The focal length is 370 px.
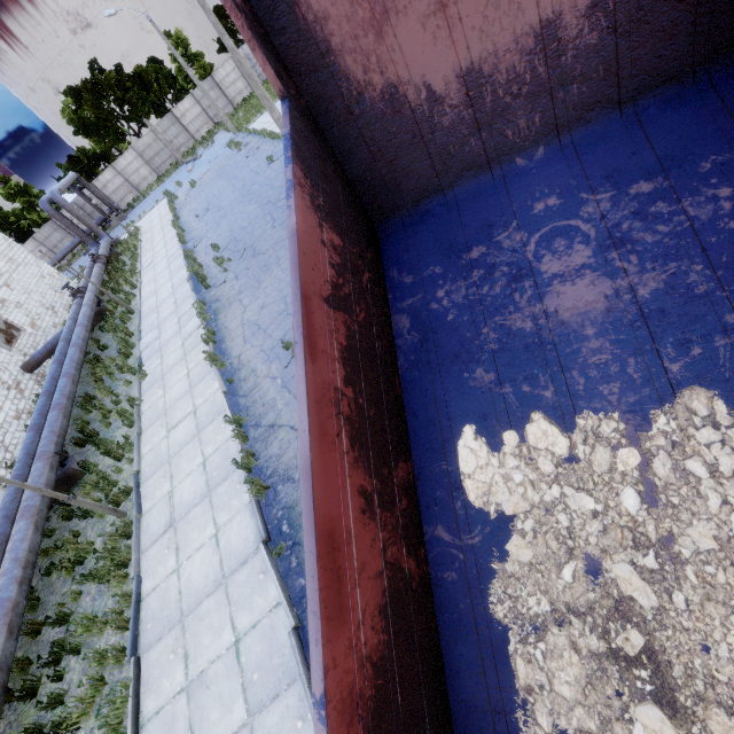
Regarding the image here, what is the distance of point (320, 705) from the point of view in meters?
1.53

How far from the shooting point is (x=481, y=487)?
105 inches

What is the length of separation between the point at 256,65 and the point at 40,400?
146 ft

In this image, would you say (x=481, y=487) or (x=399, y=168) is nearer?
(x=481, y=487)

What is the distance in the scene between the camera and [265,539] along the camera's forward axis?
631cm

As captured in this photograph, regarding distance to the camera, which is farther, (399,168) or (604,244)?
(399,168)

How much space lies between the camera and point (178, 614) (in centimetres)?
651

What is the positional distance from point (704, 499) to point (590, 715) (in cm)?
140

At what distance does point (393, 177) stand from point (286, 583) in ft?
19.3

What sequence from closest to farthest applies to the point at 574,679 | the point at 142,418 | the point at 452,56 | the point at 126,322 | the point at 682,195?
the point at 574,679
the point at 682,195
the point at 452,56
the point at 142,418
the point at 126,322

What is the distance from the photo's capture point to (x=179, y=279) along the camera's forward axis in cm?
1733

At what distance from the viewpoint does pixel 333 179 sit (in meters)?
3.06

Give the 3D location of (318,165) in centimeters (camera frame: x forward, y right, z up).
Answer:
(287, -38, 157)

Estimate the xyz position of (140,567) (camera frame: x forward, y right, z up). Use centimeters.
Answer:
(768, -474, -419)

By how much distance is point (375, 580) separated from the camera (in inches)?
81.7

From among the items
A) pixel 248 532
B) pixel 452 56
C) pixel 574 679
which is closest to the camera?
pixel 574 679

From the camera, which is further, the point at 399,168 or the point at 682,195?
the point at 399,168

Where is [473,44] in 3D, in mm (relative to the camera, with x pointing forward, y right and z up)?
(2625, 759, 2309)

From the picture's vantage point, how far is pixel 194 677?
5680mm

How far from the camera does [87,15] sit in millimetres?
73000

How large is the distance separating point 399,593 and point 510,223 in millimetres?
2915

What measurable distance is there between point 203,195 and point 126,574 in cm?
2446

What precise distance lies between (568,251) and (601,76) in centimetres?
127
